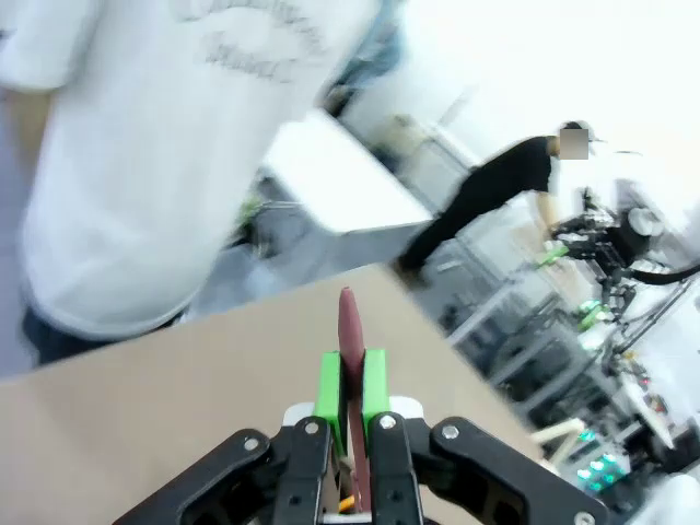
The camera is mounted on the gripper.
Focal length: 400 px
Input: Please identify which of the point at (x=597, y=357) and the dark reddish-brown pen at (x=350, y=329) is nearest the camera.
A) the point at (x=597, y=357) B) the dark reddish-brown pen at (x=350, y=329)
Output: B)
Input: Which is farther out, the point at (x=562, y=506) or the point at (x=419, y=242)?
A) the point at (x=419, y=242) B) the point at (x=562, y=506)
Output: A)
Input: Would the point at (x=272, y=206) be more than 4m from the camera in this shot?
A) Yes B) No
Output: B)
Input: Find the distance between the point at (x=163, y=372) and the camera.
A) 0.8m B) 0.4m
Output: B)
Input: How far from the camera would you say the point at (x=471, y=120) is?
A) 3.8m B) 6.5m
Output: A)
